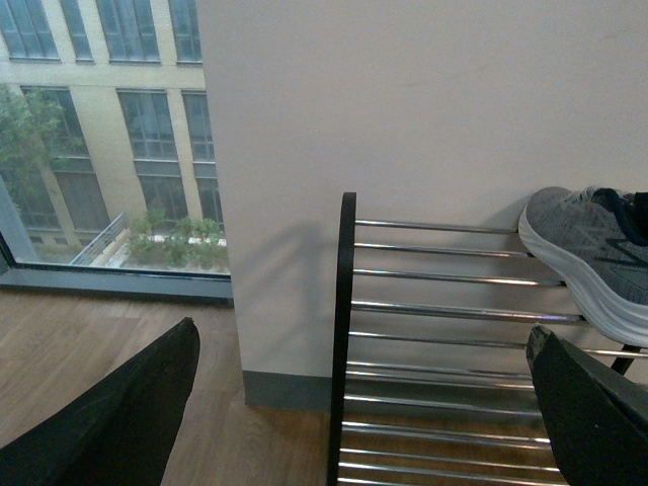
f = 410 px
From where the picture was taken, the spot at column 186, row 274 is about 125.1 cm away.
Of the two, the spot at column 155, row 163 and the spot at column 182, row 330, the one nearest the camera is the spot at column 182, row 330.
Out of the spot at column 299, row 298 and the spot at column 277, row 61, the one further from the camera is the spot at column 299, row 298.
